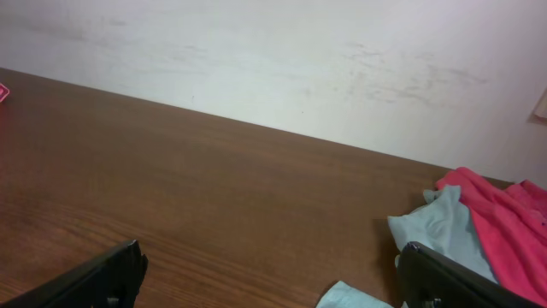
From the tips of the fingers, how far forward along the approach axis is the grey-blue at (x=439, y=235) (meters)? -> 0.195 m
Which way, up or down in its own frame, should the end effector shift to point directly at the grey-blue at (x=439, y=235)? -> down
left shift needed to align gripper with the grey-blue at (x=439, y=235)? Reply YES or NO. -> NO
